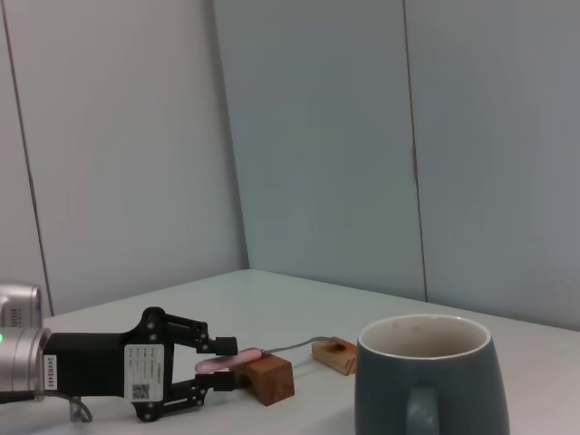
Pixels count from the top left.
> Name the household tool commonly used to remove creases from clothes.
an iron
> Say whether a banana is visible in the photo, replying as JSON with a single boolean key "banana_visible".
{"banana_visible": false}
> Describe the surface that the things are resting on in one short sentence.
They are resting on a plain white tabletop.
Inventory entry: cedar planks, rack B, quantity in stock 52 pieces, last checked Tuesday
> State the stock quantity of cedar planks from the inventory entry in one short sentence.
There are 52 pieces of cedar planks in stock.
> What's the distance to the grey cup located at (424,381) from the camera position? I need it in centimeters. Reply in plain English.
The z-distance from the camera to the grey cup located at (424,381) is 29.0 centimetres.
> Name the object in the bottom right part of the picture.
a dark grey-green mug
> which one is more distant the spot at (141,287) or the point located at (263,352)
Reply in plain English.
Between the point located at (263,352) and the spot at (141,287), the one that lies farther from the camera is the spot at (141,287).
